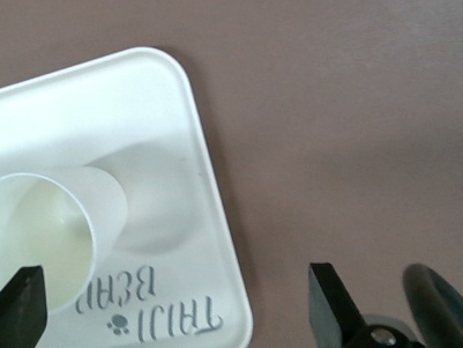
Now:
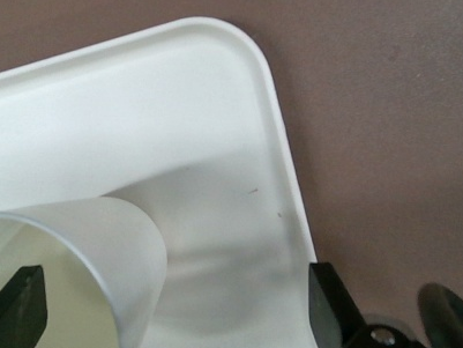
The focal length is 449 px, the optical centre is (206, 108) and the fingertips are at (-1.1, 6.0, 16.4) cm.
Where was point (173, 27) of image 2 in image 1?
[125, 54]
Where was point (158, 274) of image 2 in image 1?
[122, 215]
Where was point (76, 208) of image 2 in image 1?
[66, 171]
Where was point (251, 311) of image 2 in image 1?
[183, 238]
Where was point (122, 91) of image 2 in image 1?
[93, 96]
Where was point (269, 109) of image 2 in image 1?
[189, 107]
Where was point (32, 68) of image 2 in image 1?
[30, 83]
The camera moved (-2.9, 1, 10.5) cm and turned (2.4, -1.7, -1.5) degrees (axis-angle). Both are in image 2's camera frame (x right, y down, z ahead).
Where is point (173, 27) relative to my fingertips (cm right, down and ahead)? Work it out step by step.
Same point in image 1: (125, 54)
Lens distortion: small
Corrected for the turn = (125, 54) rotated by (-2.4, 1.7, 1.5) degrees = (140, 71)
Parallax in y = 71 - 27 = 44 px
Pixels from centre = 71 - 108 = -37 px
Depth = (focal length × move down - pixels from centre × move ahead) / parallax = (449 × 1 - (-37) × 10.5) / 44 = (449 - (-388.5)) / 44 = 837.5 / 44 = 19.0 cm
Right of the camera = (x - centre x) × depth / focal length = (173 - 206) × 19.0 / 449 = -1.4 cm
Down from the camera = (y - centre y) × depth / focal length = (27 - 108) × 19.0 / 449 = -3.4 cm
Offset = (right, down, depth) - fingertips = (-1.4, -3.4, 19.0) - (-1.1, 6.0, 16.4) = (-0.3, -9.4, 2.6) cm
Between the fingers? no
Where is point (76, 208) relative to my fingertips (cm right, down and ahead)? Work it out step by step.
Same point in image 1: (66, 171)
Lens distortion: small
Corrected for the turn = (66, 171) rotated by (-2.4, 1.7, 1.5) degrees = (78, 186)
Parallax in y = 186 - 208 = -22 px
Pixels from centre = 186 - 108 = 78 px
Depth = (focal length × move down - pixels from centre × move ahead) / parallax = (449 × 1 - 78 × 10.5) / (-22) = (449 - 819) / (-22) = -370 / (-22) = 16.8 cm
Right of the camera = (x - centre x) × depth / focal length = (76 - 206) × 16.8 / 449 = -4.9 cm
Down from the camera = (y - centre y) × depth / focal length = (208 - 108) × 16.8 / 449 = 3.7 cm
Offset = (right, down, depth) - fingertips = (-4.9, 3.7, 16.8) - (-1.1, 6.0, 16.4) = (-3.8, -2.3, 0.4) cm
Between the fingers? no
